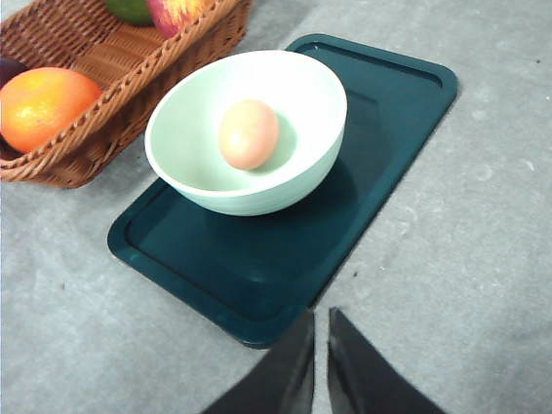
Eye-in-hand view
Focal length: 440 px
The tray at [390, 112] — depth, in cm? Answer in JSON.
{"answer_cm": 35.2}
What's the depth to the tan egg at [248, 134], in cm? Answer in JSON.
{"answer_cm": 30.9}
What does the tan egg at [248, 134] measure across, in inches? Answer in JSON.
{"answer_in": 1.8}
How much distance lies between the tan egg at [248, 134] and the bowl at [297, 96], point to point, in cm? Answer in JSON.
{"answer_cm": 5.1}
